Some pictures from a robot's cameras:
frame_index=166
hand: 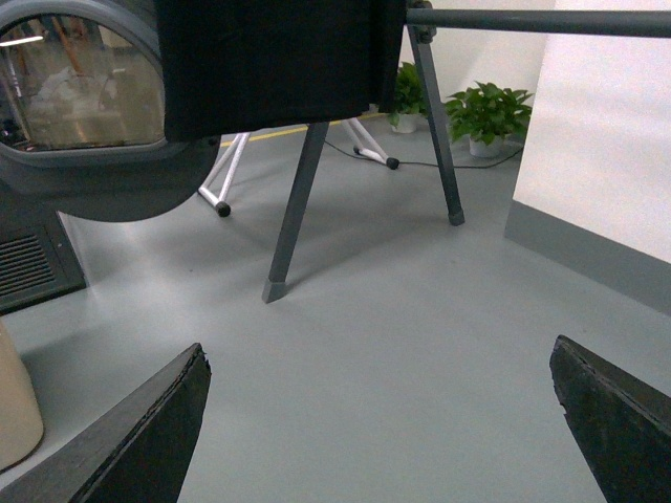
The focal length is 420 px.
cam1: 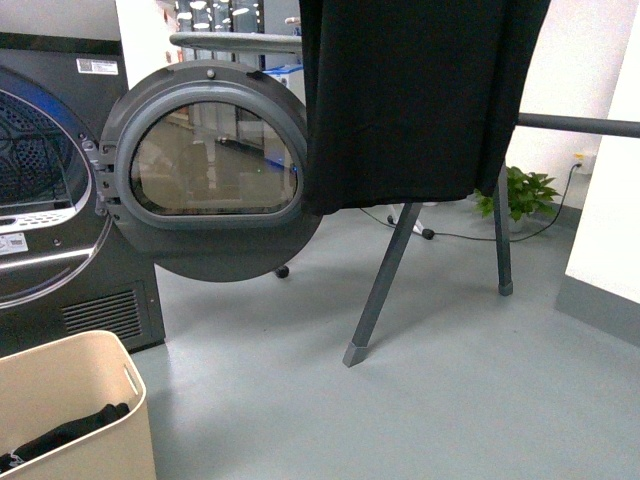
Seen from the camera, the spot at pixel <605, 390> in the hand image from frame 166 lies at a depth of 8.1 cm.
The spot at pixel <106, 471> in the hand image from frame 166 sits 6.3 cm from the camera.
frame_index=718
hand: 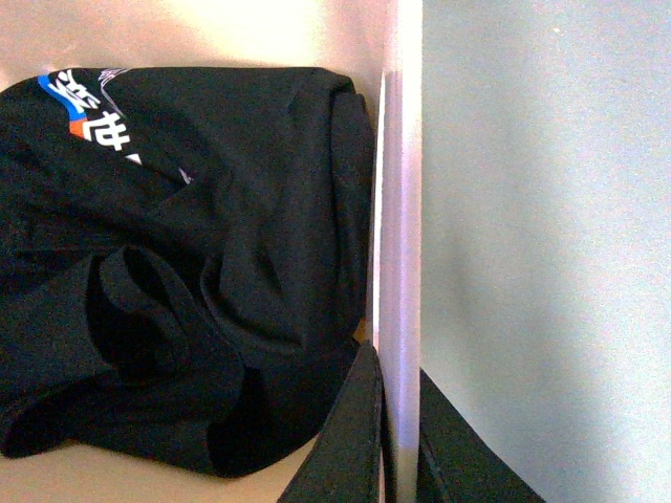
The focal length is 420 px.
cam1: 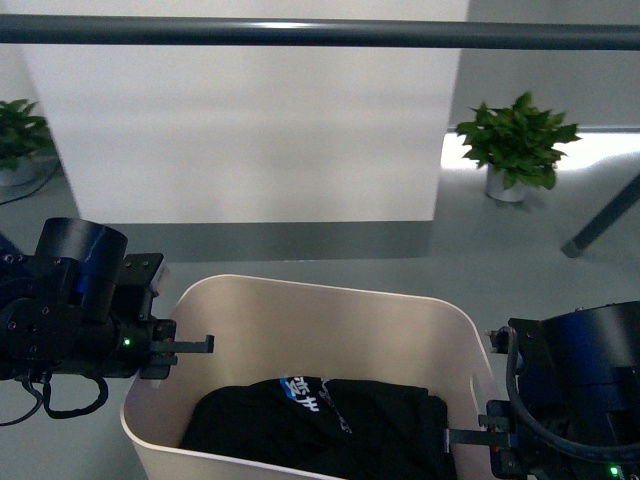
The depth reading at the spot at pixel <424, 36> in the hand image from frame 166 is 97.7 cm.
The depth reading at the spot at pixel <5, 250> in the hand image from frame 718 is 27.2 cm.
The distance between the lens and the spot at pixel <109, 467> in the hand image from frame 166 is 6.4 cm.
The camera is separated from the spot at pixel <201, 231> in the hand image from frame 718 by 25.2 cm.
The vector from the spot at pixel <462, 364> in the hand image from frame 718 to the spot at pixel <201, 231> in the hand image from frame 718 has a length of 20.2 cm.
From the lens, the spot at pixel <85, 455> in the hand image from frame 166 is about 6.6 cm away.
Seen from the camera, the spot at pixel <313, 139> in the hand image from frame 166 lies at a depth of 85.7 cm.
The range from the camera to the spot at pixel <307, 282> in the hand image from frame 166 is 108.5 cm.
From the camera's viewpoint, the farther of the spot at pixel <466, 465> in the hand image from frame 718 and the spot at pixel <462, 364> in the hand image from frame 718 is the spot at pixel <462, 364> in the hand image from frame 718.
